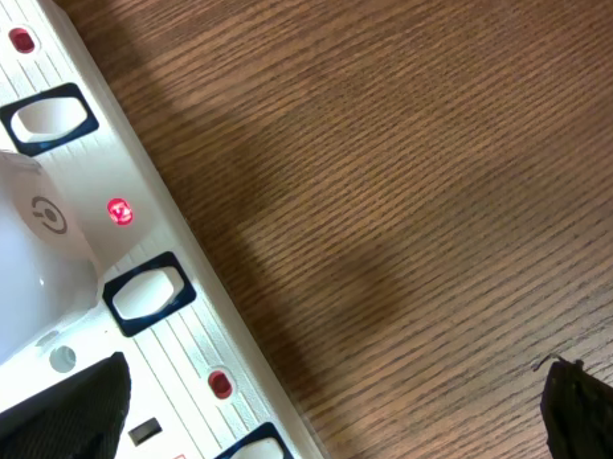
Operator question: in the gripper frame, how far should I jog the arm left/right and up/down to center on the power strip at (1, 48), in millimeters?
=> 91 left, 67 up
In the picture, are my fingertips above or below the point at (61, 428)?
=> above
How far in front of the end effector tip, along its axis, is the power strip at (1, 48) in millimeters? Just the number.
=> 52
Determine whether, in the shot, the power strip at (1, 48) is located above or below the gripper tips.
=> above
